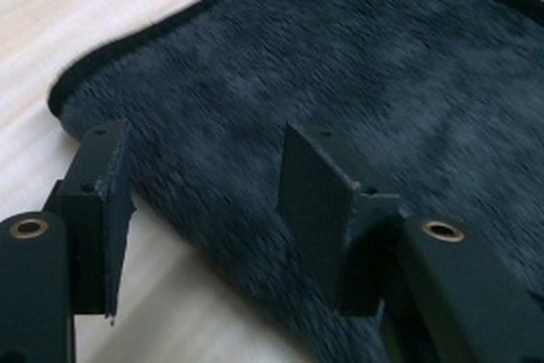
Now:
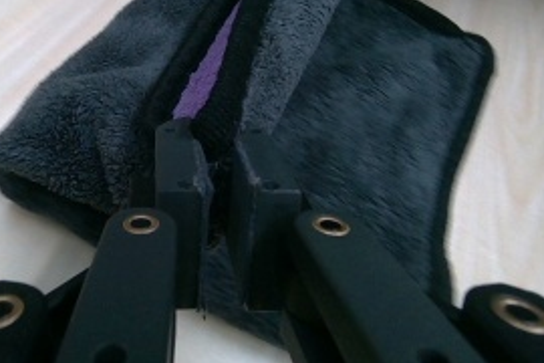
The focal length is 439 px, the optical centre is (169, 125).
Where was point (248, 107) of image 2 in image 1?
moved
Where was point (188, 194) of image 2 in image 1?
on the gripper
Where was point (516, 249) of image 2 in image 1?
out of view
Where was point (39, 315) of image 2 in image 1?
on the gripper
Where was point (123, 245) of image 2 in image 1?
on the gripper
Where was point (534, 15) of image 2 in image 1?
out of view
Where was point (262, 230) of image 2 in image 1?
on the gripper
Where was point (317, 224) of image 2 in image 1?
on the gripper
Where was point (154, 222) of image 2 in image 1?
on the gripper
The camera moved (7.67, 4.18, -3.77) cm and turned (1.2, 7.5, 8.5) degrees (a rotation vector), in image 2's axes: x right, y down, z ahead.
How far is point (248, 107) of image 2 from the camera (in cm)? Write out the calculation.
Same point in image 1: it moved, so can't triangulate
Estimated depth ≈ 11.9 cm
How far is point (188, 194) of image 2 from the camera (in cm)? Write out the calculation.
Same point in image 1: it moves with the camera, so can't triangulate
Estimated depth ≈ 7.9 cm
